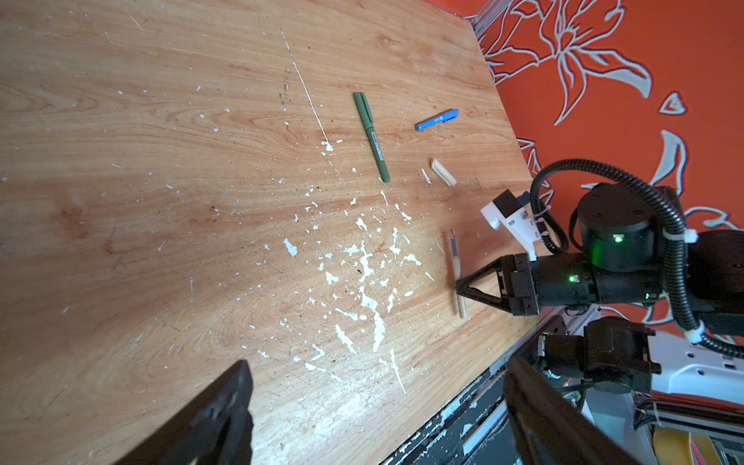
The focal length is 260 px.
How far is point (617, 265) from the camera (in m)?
0.249
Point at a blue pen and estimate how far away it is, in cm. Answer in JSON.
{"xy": [436, 119], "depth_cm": 48.8}
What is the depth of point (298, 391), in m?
0.253
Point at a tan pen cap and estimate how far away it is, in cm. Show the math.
Location: (442, 172)
Opposite edges: (431, 161), (454, 185)
Span in pixels = sqrt((454 - 431)^2 + (185 - 161)^2) = 33 px
True span ≈ 5.8 cm
Distance from the camera = focal length * true span / span in pixels = 260 * 5.8 / 33 = 45.7 cm
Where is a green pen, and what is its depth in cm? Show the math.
Location: (372, 137)
Opposite edges: (358, 92), (388, 182)
Span in pixels = sqrt((388 - 358)^2 + (182 - 92)^2) = 95 px
True span ≈ 13.9 cm
Distance from the camera = focal length * true span / span in pixels = 260 * 13.9 / 95 = 38.0 cm
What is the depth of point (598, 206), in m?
0.251
